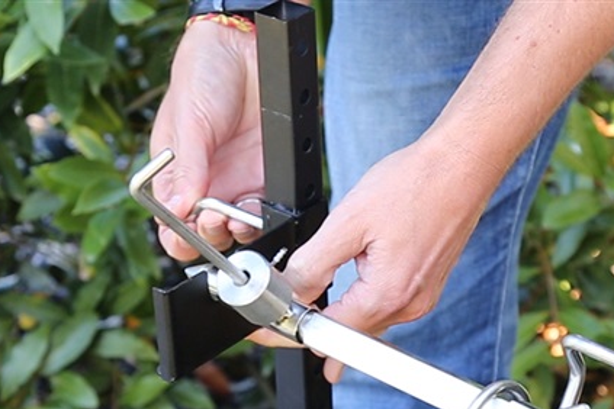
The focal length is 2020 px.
Prompt: Now find how far the metal rod at (174, 219) is from the colorful bracelet at (224, 21). [centimetres] No need to be exact. Say it as you would aloud.
Response: Thirty-eight centimetres.

Prompt: What's the camera's distance to the colorful bracelet at (224, 21)? [centimetres] No need to be exact. Say it as you would aloud.
Response: One hundred fifty-three centimetres.

Prompt: The metal rod at (174, 219): more than 94 centimetres from the lens or not?
Response: Yes.

Prompt: How much more remote from the camera is point (414, 113) than point (449, 208)? [centimetres] No need to be exact. Say it as you would aloud.
Response: Thirty-six centimetres.

